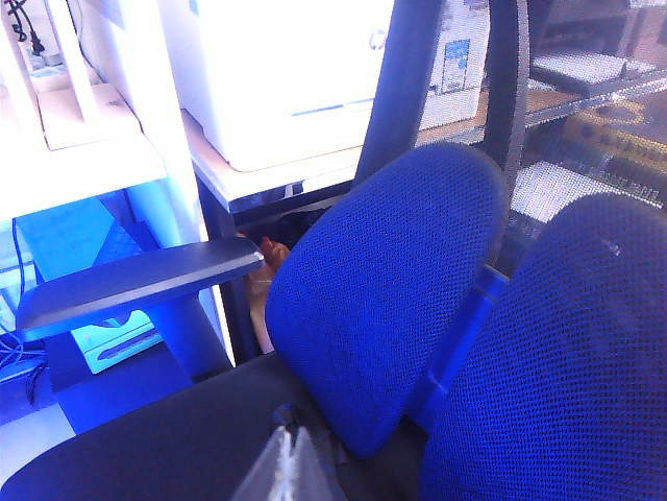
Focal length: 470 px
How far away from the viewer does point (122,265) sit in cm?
about 54.2 cm
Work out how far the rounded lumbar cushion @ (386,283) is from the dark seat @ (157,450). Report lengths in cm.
about 34.0 cm
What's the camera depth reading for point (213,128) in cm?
about 64.0 cm
